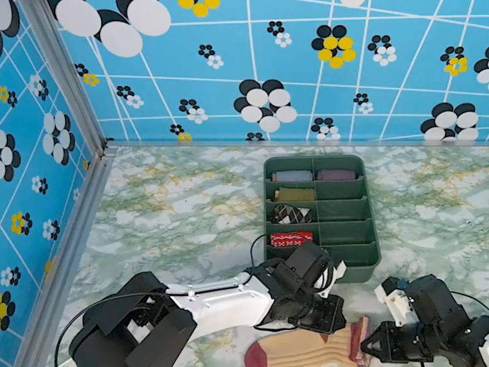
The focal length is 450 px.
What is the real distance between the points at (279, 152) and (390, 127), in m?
0.31
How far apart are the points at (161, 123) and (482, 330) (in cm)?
92.1
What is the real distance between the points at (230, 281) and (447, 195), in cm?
69.3
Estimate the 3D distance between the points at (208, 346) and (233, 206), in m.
0.34
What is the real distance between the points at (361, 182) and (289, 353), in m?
0.41
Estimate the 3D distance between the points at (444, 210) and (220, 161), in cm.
57.2
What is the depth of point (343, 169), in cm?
109.3
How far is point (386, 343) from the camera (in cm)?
76.4
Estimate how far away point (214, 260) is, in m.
1.00
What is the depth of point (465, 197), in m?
1.11
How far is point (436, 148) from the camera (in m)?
1.23
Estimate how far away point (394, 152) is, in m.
1.21
